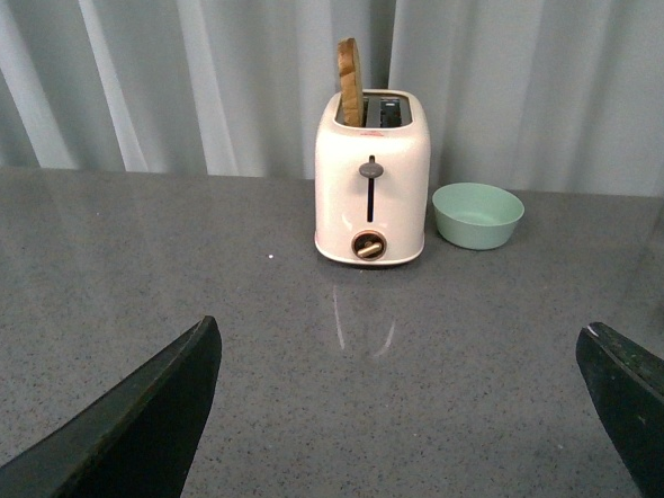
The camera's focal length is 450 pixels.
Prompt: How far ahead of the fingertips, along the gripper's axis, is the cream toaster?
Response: 348 millimetres or so.

